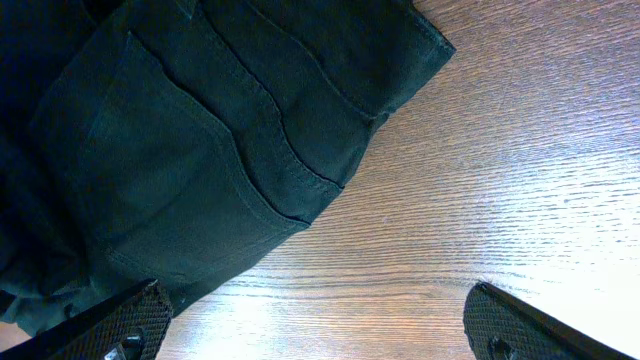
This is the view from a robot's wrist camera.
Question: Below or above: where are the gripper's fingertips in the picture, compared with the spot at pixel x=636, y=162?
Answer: Below.

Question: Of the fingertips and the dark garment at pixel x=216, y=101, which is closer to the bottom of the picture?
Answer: The fingertips.

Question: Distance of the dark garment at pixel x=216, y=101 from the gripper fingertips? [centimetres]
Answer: 14.6 cm.

